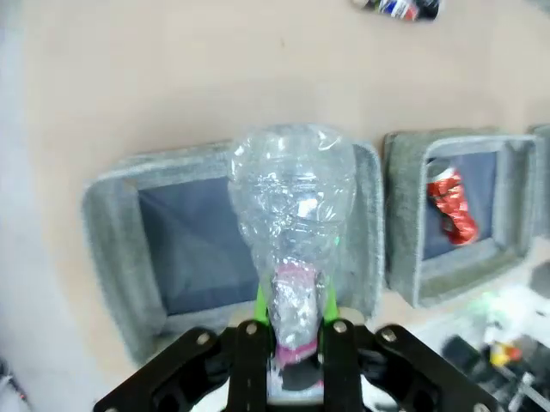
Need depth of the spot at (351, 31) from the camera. 0.334 meters
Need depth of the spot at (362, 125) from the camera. 0.367 meters
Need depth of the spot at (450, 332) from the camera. 0.714 meters
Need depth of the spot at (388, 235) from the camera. 0.392 meters
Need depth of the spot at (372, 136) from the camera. 0.373 meters
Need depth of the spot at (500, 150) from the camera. 0.421 meters
